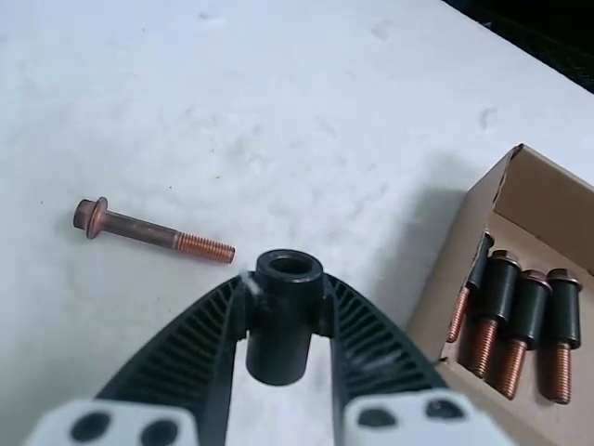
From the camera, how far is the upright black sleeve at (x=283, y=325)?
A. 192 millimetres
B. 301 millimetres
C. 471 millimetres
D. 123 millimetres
D. 123 millimetres

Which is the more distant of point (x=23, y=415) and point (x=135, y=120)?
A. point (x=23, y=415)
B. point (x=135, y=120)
B. point (x=135, y=120)

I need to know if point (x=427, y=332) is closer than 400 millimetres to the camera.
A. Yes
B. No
A. Yes

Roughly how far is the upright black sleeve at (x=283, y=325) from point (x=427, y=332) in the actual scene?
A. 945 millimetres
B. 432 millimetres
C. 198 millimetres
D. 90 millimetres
D. 90 millimetres

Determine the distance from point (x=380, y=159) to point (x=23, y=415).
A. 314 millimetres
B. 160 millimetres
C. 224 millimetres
C. 224 millimetres

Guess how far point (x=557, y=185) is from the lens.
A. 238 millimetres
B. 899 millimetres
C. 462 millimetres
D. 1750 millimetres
A. 238 millimetres

